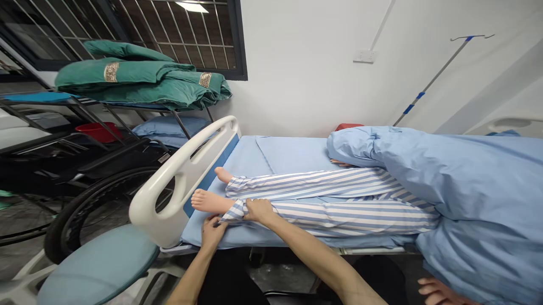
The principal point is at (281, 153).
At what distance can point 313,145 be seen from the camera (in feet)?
3.42

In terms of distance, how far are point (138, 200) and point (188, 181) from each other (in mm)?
155

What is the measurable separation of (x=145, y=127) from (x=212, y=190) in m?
1.25

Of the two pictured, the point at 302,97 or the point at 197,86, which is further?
the point at 302,97

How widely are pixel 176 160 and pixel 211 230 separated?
30.2 centimetres

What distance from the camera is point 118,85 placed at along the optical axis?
847 mm

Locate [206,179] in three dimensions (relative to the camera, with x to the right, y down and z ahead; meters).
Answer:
(-0.339, 0.157, 0.598)

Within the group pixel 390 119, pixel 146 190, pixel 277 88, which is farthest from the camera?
pixel 390 119

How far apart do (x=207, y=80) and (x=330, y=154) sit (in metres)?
1.13

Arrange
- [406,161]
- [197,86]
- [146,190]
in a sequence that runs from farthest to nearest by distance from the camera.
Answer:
[197,86], [406,161], [146,190]

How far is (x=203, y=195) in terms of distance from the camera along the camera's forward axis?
403 mm

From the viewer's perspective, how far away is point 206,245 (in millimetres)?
355

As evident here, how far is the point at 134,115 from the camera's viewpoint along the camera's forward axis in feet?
4.71

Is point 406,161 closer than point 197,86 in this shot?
Yes

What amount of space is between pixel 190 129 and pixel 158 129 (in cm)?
28.8

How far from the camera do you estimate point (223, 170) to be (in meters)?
0.54

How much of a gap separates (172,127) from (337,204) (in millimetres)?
1492

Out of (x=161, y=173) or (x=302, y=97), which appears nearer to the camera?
(x=161, y=173)

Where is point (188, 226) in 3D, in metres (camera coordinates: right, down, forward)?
(-0.327, 0.341, 0.464)

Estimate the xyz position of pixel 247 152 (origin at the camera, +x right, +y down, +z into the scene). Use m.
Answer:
(-0.228, -0.003, 0.885)

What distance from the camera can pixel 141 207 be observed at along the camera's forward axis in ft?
1.07

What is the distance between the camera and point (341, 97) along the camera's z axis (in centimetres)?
127.7

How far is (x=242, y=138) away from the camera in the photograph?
1.08 m
